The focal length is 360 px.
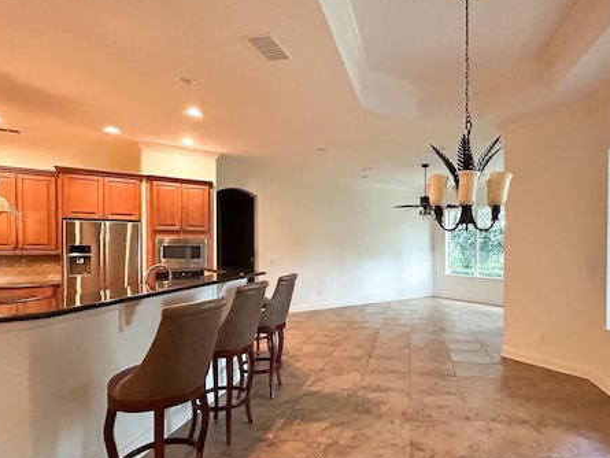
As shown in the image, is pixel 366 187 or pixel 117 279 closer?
pixel 117 279

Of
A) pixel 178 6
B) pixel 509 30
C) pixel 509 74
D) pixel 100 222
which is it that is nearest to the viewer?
pixel 178 6

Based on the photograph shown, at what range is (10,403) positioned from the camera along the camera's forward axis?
1881 mm

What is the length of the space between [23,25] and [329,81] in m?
2.10

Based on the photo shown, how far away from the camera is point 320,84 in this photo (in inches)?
133

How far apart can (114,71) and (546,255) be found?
4634 millimetres

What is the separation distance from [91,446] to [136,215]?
12.3 feet

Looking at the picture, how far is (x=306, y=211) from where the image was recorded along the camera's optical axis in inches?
319

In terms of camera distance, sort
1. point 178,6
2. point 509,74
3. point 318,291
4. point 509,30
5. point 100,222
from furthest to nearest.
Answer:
1. point 318,291
2. point 100,222
3. point 509,74
4. point 509,30
5. point 178,6

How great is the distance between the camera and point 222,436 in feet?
8.96

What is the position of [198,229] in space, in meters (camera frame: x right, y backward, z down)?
(-1.55, -5.83, 0.04)

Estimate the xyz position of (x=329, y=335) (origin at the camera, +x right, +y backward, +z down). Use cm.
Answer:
(43, -573, 171)

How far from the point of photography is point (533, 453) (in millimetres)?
2169

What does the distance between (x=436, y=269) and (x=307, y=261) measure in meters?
4.04

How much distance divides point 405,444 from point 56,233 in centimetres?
515

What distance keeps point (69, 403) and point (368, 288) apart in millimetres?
7370

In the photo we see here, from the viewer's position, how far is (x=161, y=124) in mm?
4823

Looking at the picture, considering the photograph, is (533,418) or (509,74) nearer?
(533,418)

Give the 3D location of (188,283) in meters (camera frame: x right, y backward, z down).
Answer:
(-0.95, -3.22, 0.47)

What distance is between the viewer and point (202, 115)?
4.42 m

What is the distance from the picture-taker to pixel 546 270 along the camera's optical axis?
3.83 m

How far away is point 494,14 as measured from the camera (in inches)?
108

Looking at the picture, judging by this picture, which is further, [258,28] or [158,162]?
[158,162]
